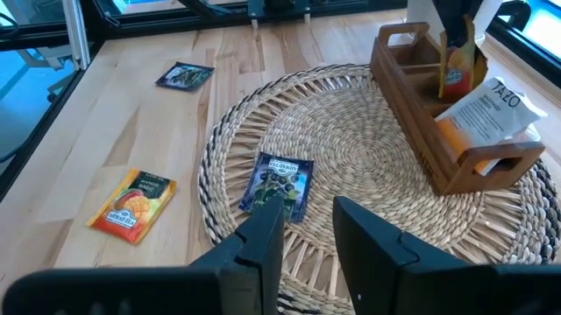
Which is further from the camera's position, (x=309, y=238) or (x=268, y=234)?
(x=309, y=238)

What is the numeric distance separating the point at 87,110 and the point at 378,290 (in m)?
0.479

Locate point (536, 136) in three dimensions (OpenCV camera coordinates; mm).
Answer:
(217, -21, 248)

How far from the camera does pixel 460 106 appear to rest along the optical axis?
0.949 feet

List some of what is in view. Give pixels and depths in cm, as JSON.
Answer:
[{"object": "dark sachet", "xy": [280, 185], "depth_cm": 29.8}, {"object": "yellow-orange tea sachet", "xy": [456, 64], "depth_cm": 31.2}, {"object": "white-and-orange sachet", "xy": [486, 111], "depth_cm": 26.7}]

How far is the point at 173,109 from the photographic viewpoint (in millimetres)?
408

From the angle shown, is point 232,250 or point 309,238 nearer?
point 232,250

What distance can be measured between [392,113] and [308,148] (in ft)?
0.408

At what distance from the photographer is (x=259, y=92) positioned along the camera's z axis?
1.373ft

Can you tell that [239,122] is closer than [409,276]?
No

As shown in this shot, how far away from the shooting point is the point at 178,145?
35.9 centimetres

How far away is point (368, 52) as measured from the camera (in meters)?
0.485

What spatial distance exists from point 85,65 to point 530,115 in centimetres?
62.1

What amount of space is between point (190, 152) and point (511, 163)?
0.334m

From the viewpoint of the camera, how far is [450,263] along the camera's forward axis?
0.061m

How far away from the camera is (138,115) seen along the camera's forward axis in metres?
0.404

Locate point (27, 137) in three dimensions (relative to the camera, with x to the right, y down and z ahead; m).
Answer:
(-0.342, -0.029, 0.377)

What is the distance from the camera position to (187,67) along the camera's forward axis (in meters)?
0.482
